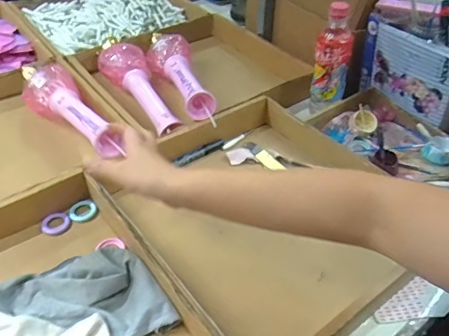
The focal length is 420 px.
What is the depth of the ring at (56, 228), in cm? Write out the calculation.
Edge pixels: (40, 224), (71, 224)
Real size ≈ 4.2 cm
Size in the image = 71 - 40 = 31 px
Distance from the camera = focal length · real size / size in the image = 420 · 4.2 / 31 = 56.9 cm
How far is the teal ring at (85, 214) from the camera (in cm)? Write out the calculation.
Edge pixels: (68, 211), (97, 211)
Real size ≈ 4.2 cm
Size in the image = 97 - 68 = 29 px
Distance from the camera = focal length · real size / size in the image = 420 · 4.2 / 29 = 60.8 cm
